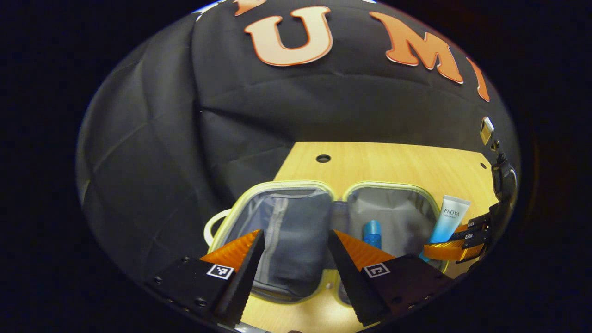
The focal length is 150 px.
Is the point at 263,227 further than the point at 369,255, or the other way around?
the point at 263,227

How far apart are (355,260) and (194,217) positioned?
75.1 centimetres

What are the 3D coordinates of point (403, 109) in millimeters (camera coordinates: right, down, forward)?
(398, -249, 400)

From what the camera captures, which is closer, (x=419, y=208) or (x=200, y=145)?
(x=419, y=208)

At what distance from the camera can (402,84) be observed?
1.072 feet

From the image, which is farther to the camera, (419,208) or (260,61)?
(260,61)

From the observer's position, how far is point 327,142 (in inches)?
26.12

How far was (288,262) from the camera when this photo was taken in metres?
0.221

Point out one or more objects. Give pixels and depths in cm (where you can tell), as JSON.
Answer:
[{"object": "tube", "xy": [446, 222]}, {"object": "blue bottle", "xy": [372, 233], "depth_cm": 24.0}]

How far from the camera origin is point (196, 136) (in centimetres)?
56.9

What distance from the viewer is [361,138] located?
0.564m

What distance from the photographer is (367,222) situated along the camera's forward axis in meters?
0.292

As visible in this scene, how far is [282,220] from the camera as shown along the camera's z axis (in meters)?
0.308

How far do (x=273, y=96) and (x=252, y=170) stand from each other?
1.491 feet

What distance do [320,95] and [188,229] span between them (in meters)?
0.869

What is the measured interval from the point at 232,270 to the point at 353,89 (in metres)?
0.558

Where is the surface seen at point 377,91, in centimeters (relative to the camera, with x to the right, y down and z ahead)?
(27.8, -30.0, 38.3)

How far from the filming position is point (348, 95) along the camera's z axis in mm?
431
